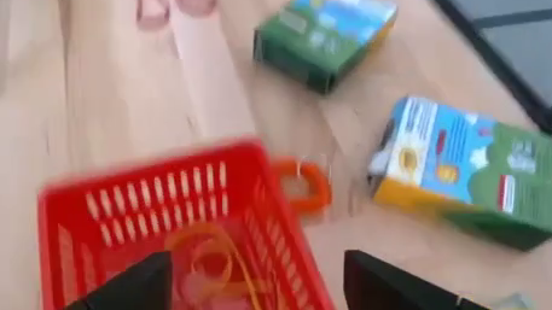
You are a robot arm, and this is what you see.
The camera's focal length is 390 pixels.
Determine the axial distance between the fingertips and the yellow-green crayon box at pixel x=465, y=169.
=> about 0.128 meters
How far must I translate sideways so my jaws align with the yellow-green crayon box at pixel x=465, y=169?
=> right by 0.132 meters
